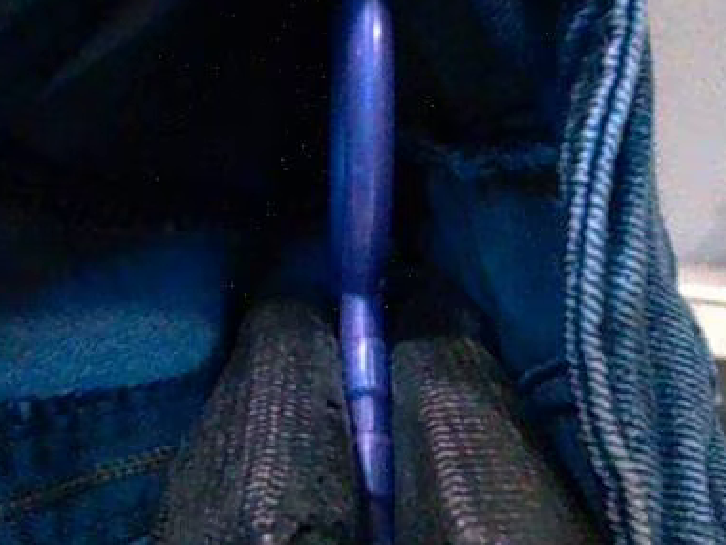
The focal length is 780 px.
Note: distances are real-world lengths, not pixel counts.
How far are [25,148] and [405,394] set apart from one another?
5.4cm

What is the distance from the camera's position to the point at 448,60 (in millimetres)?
88

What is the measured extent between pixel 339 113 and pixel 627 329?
3.5 centimetres

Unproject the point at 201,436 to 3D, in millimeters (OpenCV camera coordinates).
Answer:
(-14, 14, 64)

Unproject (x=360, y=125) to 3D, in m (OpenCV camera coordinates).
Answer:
(0.000, -0.015, 0.079)

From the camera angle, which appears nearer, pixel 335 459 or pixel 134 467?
pixel 335 459

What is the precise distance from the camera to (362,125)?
0.260 ft

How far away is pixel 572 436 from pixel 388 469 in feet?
0.054

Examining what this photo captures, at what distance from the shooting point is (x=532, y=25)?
0.080m

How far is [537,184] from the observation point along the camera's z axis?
3.34 inches

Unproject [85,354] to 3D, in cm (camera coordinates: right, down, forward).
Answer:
(-3.7, 1.1, 9.9)

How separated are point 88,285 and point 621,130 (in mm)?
67

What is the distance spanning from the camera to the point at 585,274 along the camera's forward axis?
0.223 feet

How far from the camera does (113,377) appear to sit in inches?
3.98

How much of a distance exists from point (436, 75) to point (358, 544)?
5.3 cm

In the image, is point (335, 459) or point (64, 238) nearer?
point (335, 459)

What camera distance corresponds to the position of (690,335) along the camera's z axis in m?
0.074

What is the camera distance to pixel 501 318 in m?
0.088

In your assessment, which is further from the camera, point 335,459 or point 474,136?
point 474,136

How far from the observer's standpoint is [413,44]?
8.8 centimetres
